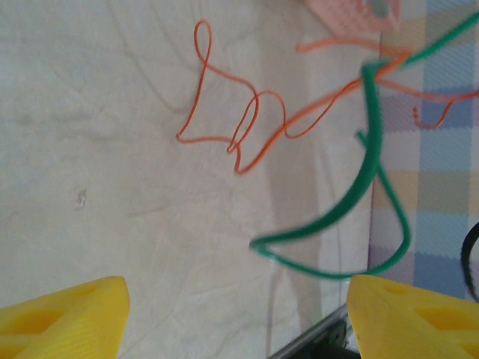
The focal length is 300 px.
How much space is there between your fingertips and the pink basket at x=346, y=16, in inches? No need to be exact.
Approximately 15 inches.
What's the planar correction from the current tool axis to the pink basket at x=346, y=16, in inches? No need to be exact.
5 inches right, 4 inches up.
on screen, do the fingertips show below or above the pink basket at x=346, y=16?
Below.
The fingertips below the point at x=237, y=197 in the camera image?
Yes.
